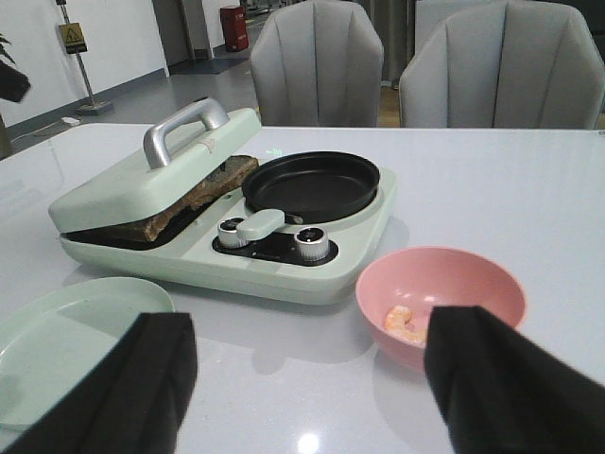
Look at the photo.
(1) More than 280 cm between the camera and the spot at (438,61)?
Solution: no
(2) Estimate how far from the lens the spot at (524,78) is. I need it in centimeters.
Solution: 119.3 cm, roughly.
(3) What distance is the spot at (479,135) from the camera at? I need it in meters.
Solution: The spot at (479,135) sits about 0.830 m away.
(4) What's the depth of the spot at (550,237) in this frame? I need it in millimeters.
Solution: It's about 534 mm away.
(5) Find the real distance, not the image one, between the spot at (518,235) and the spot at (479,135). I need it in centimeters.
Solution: Best guess: 33.6 cm.
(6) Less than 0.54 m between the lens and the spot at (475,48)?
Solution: no
